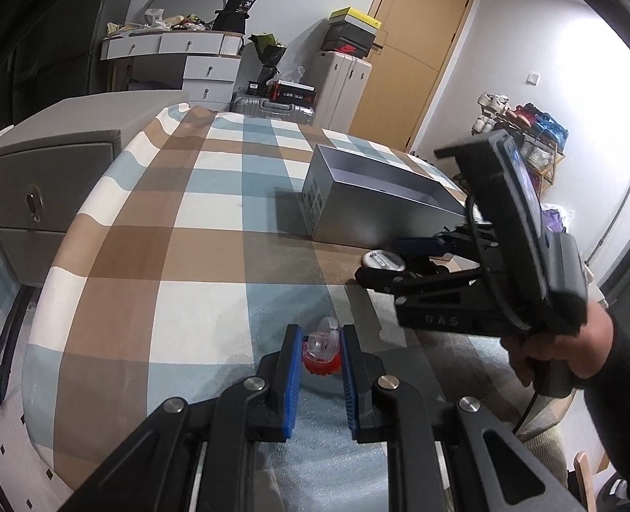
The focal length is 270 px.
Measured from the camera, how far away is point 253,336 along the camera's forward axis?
6.16 inches

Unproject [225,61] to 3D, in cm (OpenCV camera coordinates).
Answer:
(-54.2, -117.6, 120.9)

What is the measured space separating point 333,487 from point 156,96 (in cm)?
64.9

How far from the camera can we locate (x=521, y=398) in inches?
6.46

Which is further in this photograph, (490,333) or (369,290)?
(369,290)

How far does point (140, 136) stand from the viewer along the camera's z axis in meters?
0.279

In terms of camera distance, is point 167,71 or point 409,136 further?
point 409,136

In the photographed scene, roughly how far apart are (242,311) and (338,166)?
0.676ft

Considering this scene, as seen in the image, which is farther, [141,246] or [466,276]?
[141,246]

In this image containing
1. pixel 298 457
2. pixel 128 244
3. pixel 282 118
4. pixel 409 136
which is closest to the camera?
pixel 298 457

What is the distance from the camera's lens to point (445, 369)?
175 mm

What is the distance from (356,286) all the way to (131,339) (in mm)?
174

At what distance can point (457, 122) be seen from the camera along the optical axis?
1.906 meters

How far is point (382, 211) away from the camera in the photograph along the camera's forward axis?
23.5cm

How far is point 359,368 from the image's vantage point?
85 millimetres

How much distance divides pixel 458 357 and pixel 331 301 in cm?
12.0

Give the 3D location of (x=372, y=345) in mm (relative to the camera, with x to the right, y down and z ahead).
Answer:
(40, 63, 177)

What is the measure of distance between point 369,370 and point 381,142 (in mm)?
2621

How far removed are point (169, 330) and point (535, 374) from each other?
0.855 feet

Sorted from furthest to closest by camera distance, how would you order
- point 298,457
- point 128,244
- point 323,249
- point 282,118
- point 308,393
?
point 282,118 > point 323,249 > point 128,244 > point 308,393 > point 298,457

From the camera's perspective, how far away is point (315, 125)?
5.301 ft

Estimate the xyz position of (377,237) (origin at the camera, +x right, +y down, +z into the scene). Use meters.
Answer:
(0.061, -0.018, 0.256)

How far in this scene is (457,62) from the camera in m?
1.764
